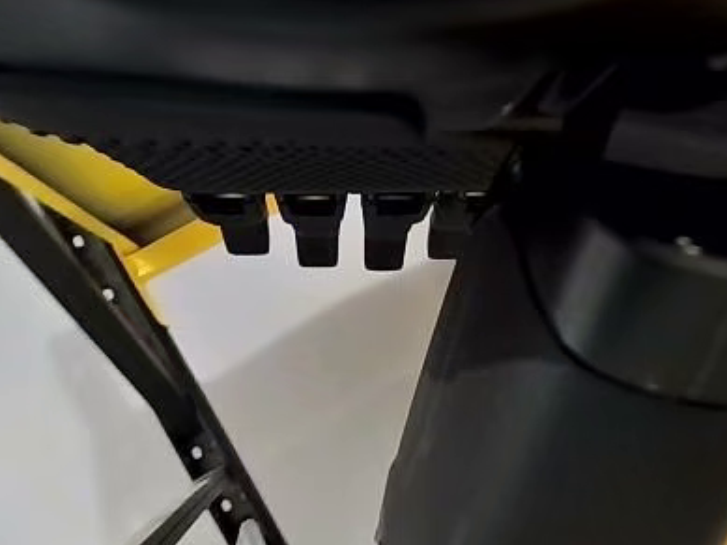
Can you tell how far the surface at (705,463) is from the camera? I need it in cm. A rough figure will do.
That's 7cm.
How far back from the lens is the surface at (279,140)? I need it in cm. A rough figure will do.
Maybe 7cm.
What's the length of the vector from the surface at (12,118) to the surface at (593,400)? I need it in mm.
Best guess: 73mm.
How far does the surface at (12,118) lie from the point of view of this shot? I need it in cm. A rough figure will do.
6cm, roughly.
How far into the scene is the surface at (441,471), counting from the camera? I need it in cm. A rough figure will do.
It's about 8cm away.
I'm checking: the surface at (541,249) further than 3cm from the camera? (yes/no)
yes
